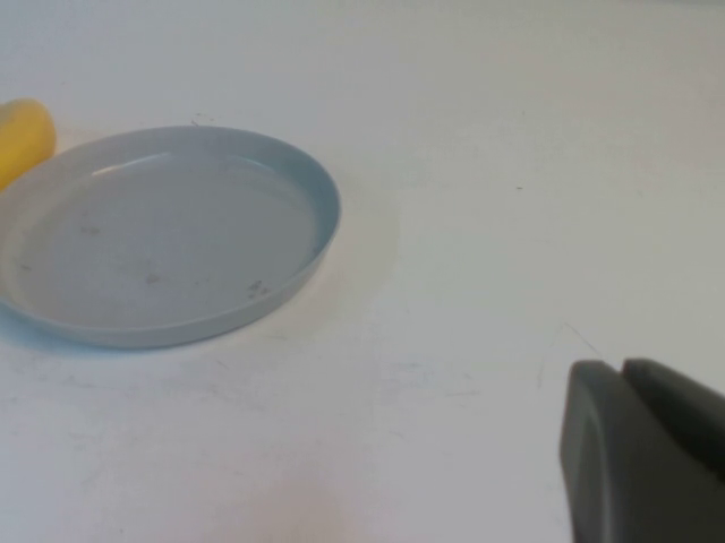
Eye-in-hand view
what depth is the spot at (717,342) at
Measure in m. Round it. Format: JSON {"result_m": 0.32}
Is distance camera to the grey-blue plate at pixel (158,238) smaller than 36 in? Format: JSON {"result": true}
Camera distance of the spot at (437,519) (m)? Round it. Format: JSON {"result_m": 0.26}
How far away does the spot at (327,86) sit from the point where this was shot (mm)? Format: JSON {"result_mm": 513}
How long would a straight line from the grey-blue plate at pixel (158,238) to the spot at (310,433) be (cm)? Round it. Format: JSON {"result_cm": 15}
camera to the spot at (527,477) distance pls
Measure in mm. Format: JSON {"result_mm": 270}
